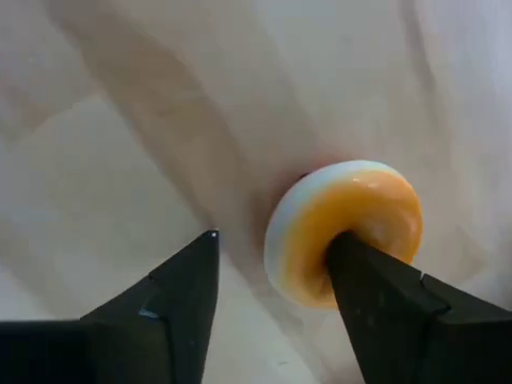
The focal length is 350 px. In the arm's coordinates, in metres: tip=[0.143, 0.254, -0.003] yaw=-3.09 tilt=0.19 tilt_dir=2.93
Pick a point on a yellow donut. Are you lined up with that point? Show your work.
Yellow donut: at (355, 197)
Where the gripper would land: (282, 248)
Offset right in the image ≈ 0.019 m
Offset up in the image ≈ 0.019 m
Image right, in the arm's axes = (cos(yaw), sin(yaw)) = (cos(-3.09), sin(-3.09)) = (-0.999, -0.052)
Image up, in the arm's axes = (-sin(yaw), cos(yaw)) = (0.052, -0.999)
Move = offset right × image right + offset up × image up = 0.019 × (-0.999, -0.052) + 0.019 × (0.052, -0.999) = (-0.018, -0.020) m
New position = tip + move = (0.143, 0.254) + (-0.018, -0.020) = (0.125, 0.234) m
Length of the move = √((-0.018)² + (-0.020)²) = 0.027 m
Lined up (within 0.02 m)? 0.027 ≥ 0.02, so no
